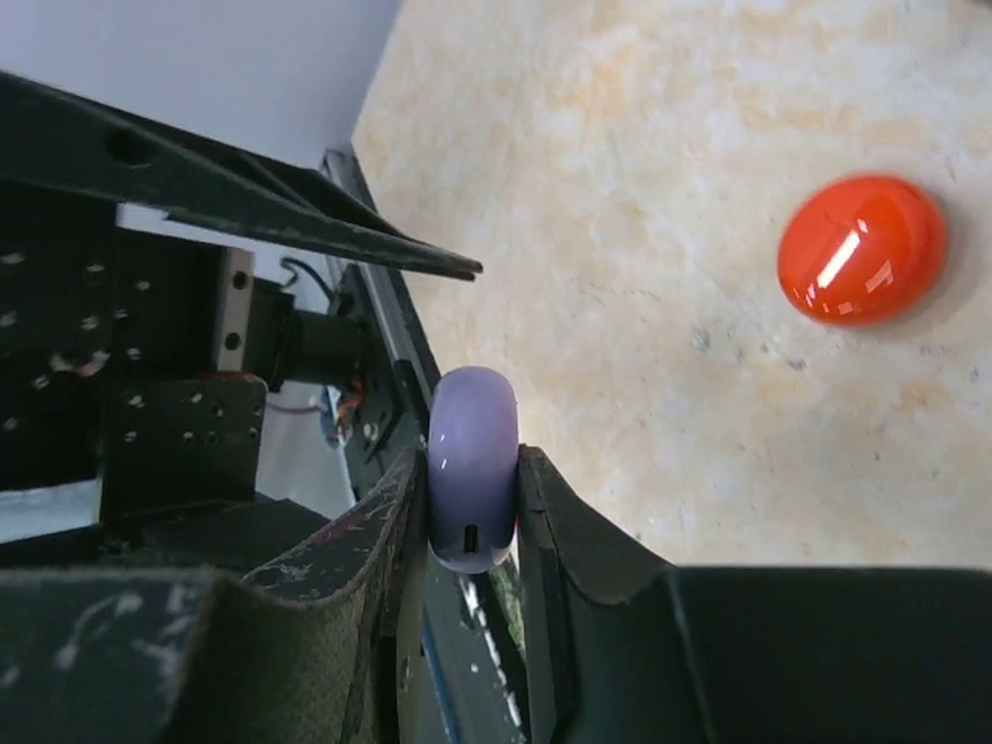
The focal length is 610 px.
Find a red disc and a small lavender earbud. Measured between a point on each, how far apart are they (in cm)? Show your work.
Red disc: at (862, 248), depth ≈ 18.5 cm
Small lavender earbud: at (473, 440), depth ≈ 12.7 cm
Offset in the image plane ≈ 12.9 cm
Depth offset = 18.5 - 12.7 = 5.8 cm
Total distance = √(offset in the image plane² + depth offset²) = √(12.9² + 5.8²) = 14.1 cm
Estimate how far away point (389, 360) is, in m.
0.499
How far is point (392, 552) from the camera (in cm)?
8.5
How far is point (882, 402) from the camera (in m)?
0.193
